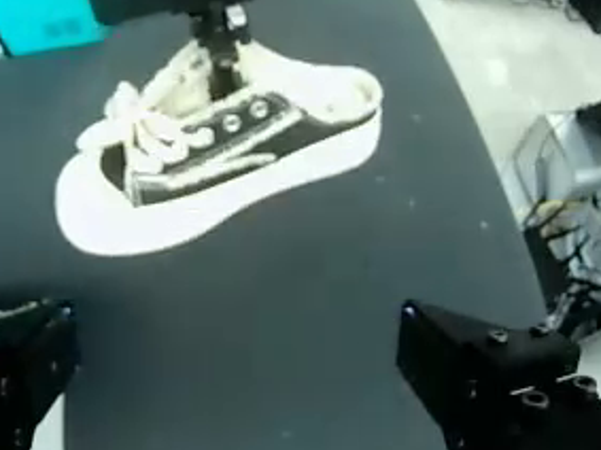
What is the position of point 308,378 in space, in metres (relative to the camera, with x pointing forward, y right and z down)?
(0.302, 0.008, 0.108)

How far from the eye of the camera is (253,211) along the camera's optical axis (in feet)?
1.19

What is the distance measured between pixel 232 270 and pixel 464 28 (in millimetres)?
1686

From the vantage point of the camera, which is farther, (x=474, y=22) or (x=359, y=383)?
(x=474, y=22)

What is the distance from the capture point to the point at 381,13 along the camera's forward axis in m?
0.50

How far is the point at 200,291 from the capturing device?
0.33m

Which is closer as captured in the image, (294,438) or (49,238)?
(294,438)

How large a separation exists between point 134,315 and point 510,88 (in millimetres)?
1570

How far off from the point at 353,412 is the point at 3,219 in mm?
331

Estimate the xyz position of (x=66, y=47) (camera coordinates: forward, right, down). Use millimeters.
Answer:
(446, -273, -204)

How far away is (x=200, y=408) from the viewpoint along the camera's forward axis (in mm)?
287

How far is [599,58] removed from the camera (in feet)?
5.36

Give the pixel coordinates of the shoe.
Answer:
[224,141]

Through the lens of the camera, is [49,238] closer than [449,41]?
Yes

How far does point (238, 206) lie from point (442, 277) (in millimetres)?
173

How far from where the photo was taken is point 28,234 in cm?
33.5

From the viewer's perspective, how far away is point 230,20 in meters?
0.27

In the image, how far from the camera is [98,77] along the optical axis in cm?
42.4
